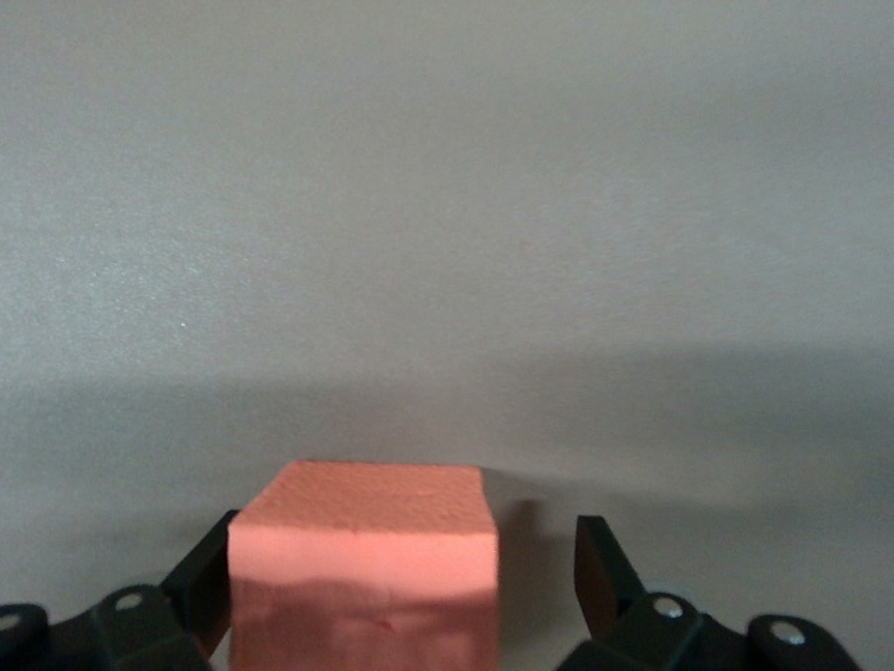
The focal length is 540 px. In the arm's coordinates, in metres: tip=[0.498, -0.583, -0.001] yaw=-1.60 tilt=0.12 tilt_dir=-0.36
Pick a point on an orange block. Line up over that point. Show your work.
Orange block: at (365, 561)
Going straight down, the gripper lands at: (417, 546)
Error right in the image: about -0.008 m
Error up in the image: about 0.015 m, ignoring height (the point only appears below the landing spot because of the viewpoint)
Image right, in the arm's axes = (cos(yaw), sin(yaw)) = (cos(-1.60), sin(-1.60)) = (-0.029, -1.000)
Image up, in the arm's axes = (-sin(yaw), cos(yaw)) = (1.000, -0.029)
Move = error right * image right + error up * image up = -0.008 * (-0.029, -1.000) + 0.015 * (1.000, -0.029) = (0.015, 0.008) m
Target = tip + move = (0.498, -0.583) + (0.015, 0.008) = (0.513, -0.575) m
Distance to move = sqrt(0.015^2 + 0.008^2) = 0.017 m
Lined up already (within 0.02 m)? 0.017 < 0.02, so yes
